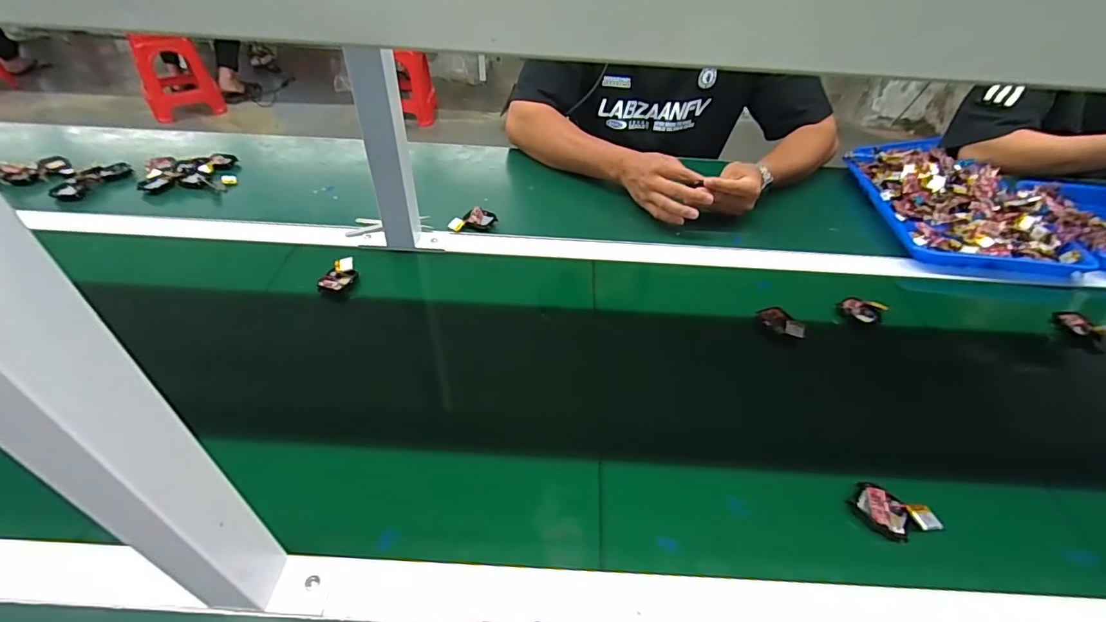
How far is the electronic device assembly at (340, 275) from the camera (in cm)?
61.9
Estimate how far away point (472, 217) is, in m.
0.71
